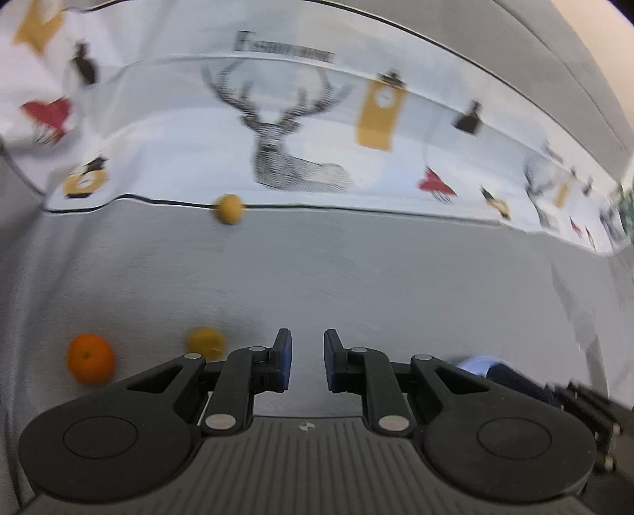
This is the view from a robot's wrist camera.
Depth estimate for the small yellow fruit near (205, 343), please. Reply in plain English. 196 mm.
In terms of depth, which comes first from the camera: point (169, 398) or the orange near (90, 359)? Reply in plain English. It's point (169, 398).
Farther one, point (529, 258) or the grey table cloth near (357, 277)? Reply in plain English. point (529, 258)
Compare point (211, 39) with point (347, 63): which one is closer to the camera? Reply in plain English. That would be point (211, 39).
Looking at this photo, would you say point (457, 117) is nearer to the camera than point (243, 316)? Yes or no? No.
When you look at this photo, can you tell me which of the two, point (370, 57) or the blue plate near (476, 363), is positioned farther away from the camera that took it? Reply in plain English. The more distant is point (370, 57).
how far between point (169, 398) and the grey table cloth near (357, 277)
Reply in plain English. roughly 243 mm
